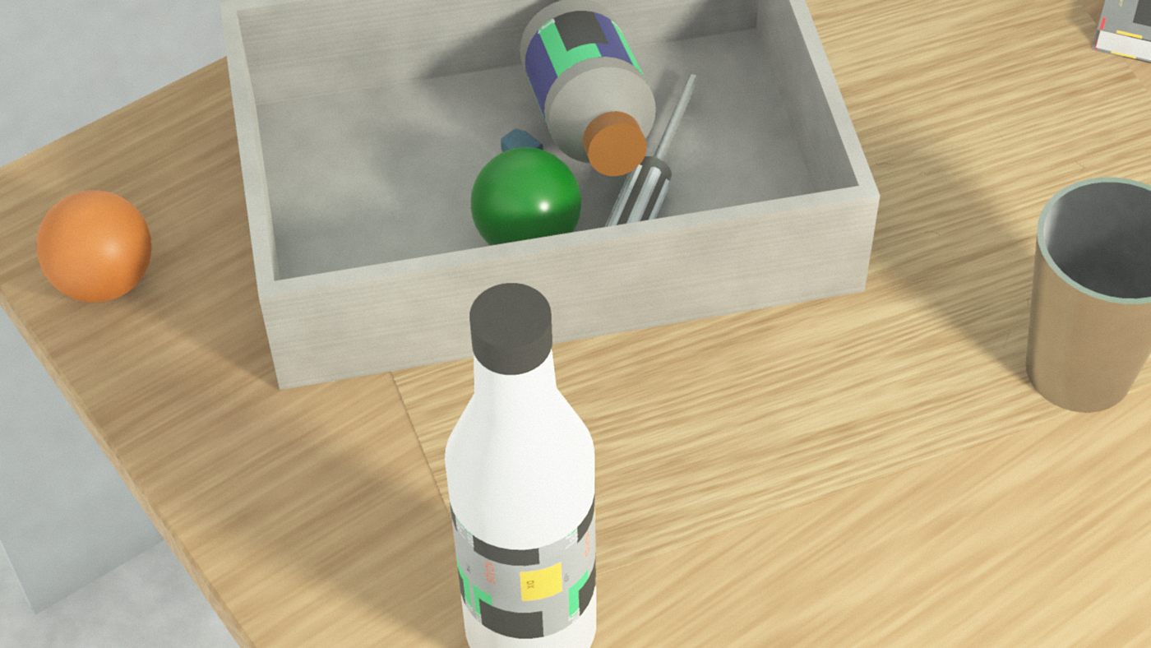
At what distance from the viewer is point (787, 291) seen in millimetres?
1022

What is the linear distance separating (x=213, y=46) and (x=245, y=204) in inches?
21.43

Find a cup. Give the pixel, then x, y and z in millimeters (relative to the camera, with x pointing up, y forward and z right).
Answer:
[1079, 322], at (1, 925, 230)

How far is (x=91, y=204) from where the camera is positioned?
100.5 cm

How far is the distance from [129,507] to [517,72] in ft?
3.11

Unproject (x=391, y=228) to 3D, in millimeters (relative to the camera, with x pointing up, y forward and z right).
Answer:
(50, 1061, -96)

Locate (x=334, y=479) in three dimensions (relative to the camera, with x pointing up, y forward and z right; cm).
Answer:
(-7.5, 97.2, -11.6)

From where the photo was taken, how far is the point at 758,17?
44.71 inches

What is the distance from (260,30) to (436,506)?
285mm

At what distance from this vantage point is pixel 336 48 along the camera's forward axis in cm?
109.4

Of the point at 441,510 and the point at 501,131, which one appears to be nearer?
the point at 441,510

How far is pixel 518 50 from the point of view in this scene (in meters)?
1.12

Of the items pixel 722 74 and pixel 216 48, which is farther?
pixel 216 48

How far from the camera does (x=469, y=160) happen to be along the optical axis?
1.09 m

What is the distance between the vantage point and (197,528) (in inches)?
37.66

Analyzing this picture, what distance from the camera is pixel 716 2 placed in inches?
44.23

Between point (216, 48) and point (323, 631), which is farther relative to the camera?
point (216, 48)

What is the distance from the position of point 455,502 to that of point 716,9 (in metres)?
0.42
